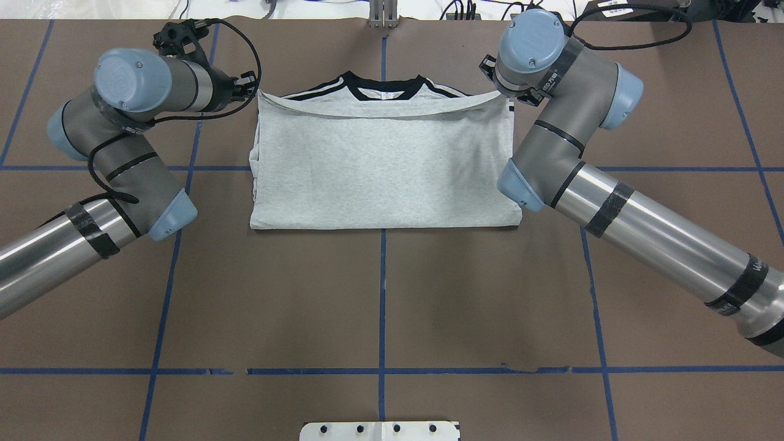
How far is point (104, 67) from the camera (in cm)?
51.6
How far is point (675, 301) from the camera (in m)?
0.809
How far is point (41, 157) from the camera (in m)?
0.896
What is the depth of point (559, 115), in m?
0.566
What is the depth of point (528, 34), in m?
0.536
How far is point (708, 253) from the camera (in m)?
0.498
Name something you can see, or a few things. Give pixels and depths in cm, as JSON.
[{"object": "aluminium frame post", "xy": [383, 13], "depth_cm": 99.1}]
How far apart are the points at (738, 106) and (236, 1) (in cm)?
128.9
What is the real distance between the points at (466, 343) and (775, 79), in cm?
95.2
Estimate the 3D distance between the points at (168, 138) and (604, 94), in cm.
84.4
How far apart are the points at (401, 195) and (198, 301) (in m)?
0.435
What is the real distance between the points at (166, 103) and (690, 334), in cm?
94.9
